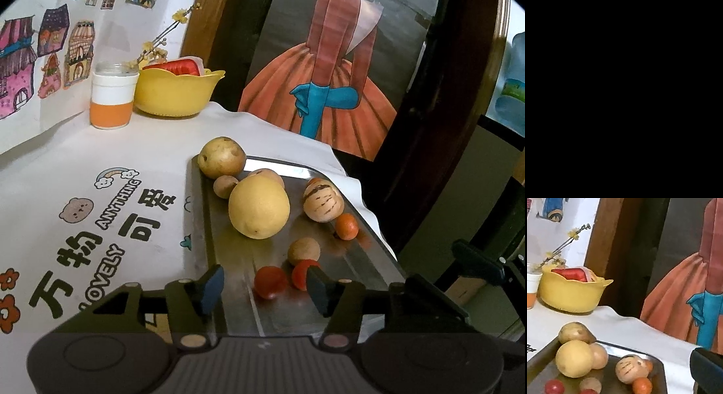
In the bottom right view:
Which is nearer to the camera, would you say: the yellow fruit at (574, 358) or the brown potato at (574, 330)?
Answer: yellow fruit
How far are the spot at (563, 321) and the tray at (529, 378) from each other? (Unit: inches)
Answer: 12.0
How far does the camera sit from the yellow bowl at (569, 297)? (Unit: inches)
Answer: 26.4
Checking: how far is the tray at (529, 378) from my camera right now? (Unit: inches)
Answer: 13.1
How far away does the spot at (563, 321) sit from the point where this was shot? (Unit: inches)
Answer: 25.0
